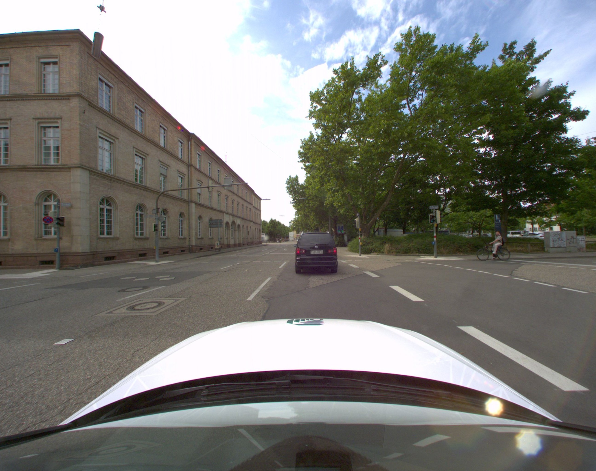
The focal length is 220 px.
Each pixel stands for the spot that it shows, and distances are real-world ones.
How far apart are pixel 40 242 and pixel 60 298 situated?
11.5m

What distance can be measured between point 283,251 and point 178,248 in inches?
436

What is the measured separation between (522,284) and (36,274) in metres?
20.7

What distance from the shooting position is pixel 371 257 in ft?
56.5

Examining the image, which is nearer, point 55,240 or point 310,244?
point 310,244

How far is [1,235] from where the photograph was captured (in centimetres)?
1366

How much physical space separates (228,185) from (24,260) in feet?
40.8

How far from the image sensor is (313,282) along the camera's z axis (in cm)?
744

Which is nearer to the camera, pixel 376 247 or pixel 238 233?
pixel 376 247

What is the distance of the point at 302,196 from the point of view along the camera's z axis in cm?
4139

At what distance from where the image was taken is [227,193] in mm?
37604

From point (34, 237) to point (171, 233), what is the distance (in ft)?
31.1

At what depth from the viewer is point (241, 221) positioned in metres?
45.3

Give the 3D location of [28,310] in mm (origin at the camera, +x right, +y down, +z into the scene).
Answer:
(-6097, 1671, 4964)

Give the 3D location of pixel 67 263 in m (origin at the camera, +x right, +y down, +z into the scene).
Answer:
(-13.75, 1.68, 13.05)

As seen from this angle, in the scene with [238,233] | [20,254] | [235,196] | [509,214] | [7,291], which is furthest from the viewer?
[238,233]

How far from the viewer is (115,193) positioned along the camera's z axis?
15591 millimetres

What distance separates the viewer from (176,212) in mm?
22959

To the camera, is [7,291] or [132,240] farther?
[132,240]

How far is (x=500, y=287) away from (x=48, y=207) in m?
22.5

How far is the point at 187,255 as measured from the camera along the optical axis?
22968 mm

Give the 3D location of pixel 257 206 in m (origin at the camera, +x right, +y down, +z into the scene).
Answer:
(-12.79, -7.81, 63.91)

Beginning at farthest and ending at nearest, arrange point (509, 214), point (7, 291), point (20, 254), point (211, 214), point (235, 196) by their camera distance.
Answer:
point (235, 196) → point (211, 214) → point (509, 214) → point (20, 254) → point (7, 291)
